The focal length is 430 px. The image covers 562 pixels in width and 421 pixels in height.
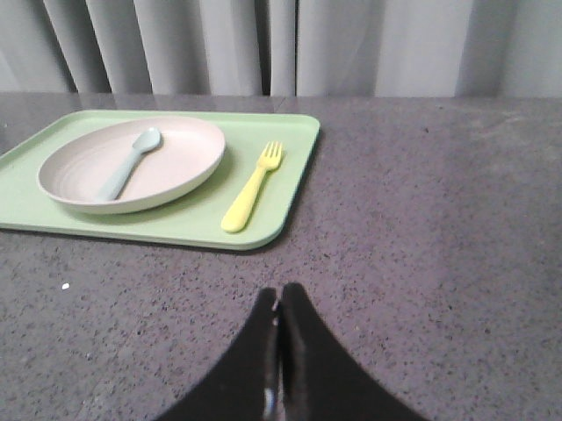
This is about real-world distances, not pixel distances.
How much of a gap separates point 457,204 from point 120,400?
31.6 centimetres

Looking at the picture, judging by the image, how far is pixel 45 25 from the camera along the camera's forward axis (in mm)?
733

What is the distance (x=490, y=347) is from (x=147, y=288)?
24.5 centimetres

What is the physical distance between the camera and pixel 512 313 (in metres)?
0.292

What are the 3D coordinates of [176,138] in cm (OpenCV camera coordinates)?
(-13.0, -7.9, 55.0)

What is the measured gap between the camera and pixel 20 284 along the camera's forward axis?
357 millimetres

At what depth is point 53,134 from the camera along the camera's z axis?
2.002ft

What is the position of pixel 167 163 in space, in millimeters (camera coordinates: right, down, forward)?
(-129, -43, 503)

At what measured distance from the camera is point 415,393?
0.250 meters

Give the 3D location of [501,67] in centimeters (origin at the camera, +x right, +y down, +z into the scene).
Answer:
(30.9, -18.4, 60.3)

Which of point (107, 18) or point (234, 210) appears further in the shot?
point (107, 18)

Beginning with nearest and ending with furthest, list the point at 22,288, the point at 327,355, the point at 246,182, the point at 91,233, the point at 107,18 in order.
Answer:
the point at 327,355 < the point at 22,288 < the point at 91,233 < the point at 246,182 < the point at 107,18

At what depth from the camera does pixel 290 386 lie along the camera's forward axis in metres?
0.086

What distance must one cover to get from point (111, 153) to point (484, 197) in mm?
420

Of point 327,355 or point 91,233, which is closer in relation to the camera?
point 327,355

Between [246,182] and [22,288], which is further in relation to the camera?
[246,182]

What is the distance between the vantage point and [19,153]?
55.8 centimetres

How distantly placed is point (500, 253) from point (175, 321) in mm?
253

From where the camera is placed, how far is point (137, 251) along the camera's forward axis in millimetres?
381

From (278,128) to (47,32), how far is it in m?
0.466

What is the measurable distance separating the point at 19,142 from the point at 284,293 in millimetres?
625

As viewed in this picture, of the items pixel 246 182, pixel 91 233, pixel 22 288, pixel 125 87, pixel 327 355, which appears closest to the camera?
pixel 327 355

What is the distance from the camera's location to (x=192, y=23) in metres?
0.684
